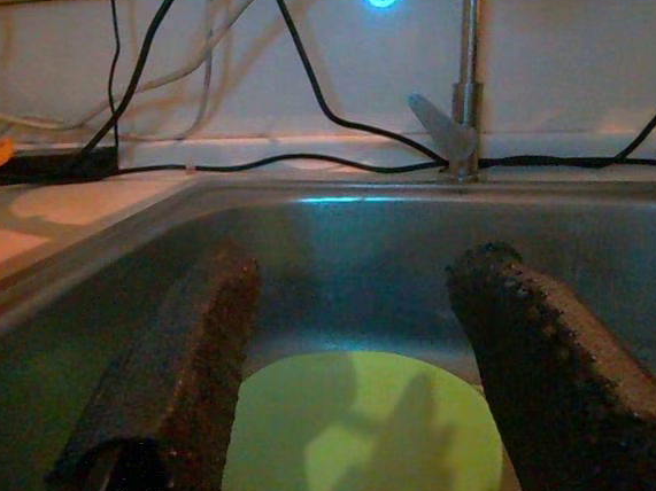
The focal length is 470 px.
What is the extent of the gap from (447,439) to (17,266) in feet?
0.897

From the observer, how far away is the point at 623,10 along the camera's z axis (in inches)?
15.52

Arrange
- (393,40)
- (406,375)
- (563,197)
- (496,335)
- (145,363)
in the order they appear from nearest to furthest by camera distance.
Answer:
1. (145,363)
2. (496,335)
3. (406,375)
4. (563,197)
5. (393,40)

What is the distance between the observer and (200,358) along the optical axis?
0.065 m

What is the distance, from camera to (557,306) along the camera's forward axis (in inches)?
2.78

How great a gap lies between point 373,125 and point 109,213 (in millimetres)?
269

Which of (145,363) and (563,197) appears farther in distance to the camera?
(563,197)

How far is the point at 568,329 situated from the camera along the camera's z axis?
0.220 ft

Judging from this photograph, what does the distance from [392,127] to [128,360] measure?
44.1 centimetres

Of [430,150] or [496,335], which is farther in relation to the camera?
[430,150]

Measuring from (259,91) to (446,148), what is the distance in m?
0.217

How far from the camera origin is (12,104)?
54.6cm

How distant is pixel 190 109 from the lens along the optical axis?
512 mm

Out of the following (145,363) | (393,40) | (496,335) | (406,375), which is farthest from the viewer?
(393,40)

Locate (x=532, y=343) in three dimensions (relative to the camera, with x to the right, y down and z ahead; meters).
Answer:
(0.032, 0.015, 0.073)

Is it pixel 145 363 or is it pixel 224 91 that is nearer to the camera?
pixel 145 363

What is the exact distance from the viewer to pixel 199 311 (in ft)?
0.231

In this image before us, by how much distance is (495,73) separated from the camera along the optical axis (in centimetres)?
43.3

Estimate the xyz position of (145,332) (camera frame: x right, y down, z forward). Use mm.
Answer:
(-28, 13, 71)

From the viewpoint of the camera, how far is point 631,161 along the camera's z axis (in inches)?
16.66

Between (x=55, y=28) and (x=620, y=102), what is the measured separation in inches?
23.33

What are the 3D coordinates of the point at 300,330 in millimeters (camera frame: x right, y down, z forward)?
(-26, 80, 434)

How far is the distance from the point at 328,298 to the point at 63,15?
1.394ft
